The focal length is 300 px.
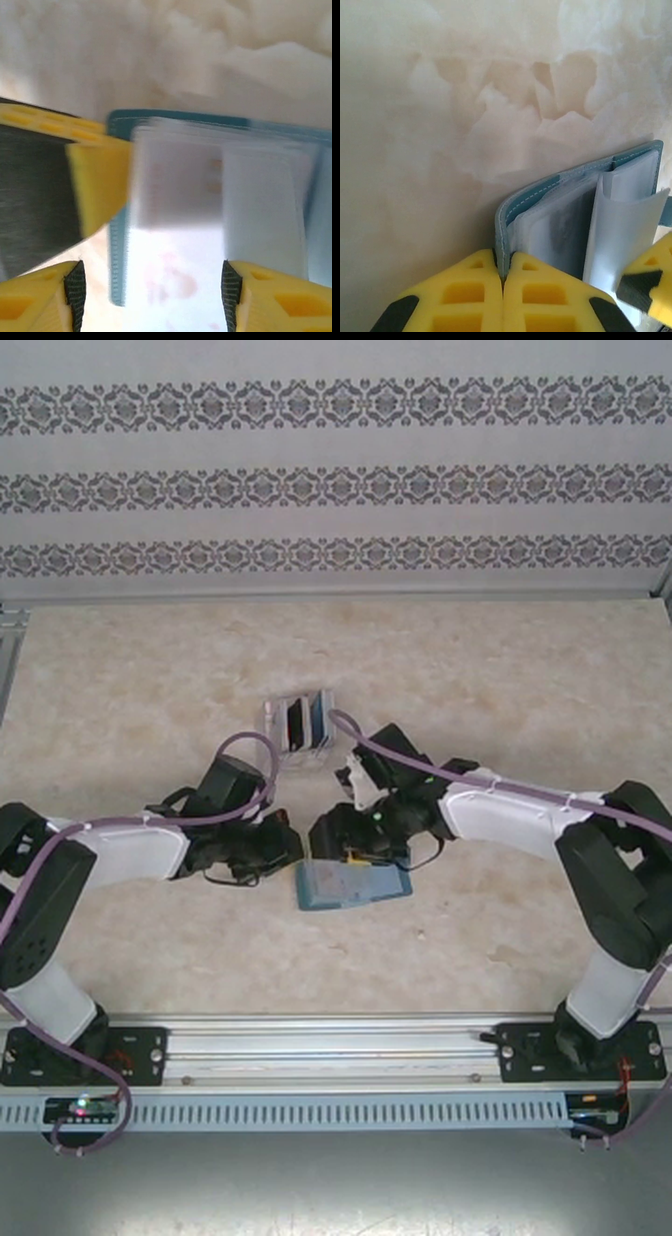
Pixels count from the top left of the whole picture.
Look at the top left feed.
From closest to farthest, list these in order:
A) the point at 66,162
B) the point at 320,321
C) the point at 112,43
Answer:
the point at 320,321 → the point at 66,162 → the point at 112,43

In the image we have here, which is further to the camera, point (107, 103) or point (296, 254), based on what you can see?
point (107, 103)

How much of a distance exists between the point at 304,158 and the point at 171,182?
1.78 inches

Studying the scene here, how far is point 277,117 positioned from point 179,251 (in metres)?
0.06

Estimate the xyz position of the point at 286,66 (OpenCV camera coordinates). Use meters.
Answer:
(0.039, -0.033, 0.097)

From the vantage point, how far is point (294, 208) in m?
0.10

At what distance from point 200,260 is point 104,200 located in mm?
42

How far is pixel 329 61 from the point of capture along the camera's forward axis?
0.09 metres

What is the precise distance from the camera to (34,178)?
9.1 centimetres

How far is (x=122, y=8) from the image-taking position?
0.418 feet

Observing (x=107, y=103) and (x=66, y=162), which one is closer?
(x=66, y=162)

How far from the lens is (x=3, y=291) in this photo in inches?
2.72

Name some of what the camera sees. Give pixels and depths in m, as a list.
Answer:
- pale credit card (174,281): 0.114 m

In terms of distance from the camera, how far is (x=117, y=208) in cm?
11.2

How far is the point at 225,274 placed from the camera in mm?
90

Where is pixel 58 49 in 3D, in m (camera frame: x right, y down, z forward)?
(-0.059, -0.064, 0.159)

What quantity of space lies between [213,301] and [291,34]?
0.320ft

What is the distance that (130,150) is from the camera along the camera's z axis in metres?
0.11
